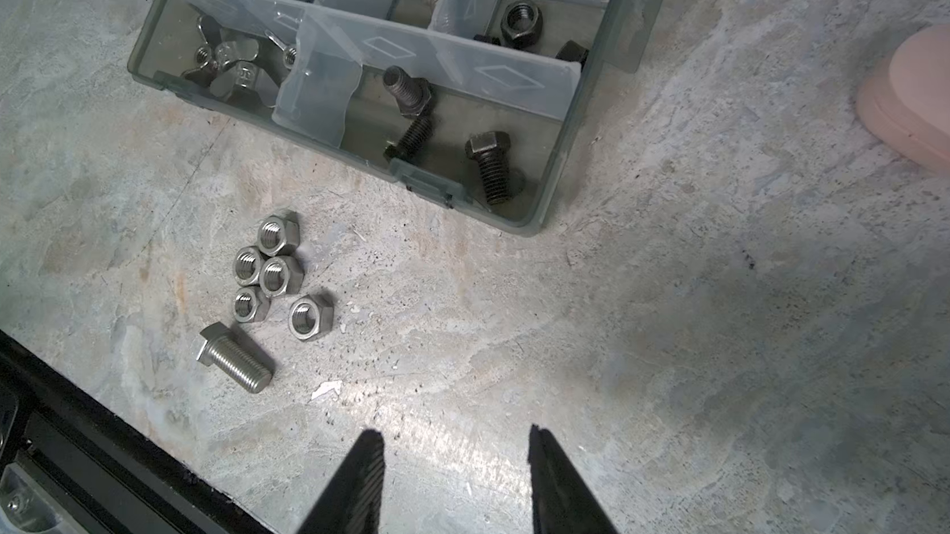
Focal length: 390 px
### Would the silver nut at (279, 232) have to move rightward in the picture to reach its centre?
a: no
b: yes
b

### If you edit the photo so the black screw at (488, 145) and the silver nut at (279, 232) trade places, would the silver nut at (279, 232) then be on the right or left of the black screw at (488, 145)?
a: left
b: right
b

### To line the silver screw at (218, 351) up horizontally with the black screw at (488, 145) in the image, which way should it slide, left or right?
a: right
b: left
a

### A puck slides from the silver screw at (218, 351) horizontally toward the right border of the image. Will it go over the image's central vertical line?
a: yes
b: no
a

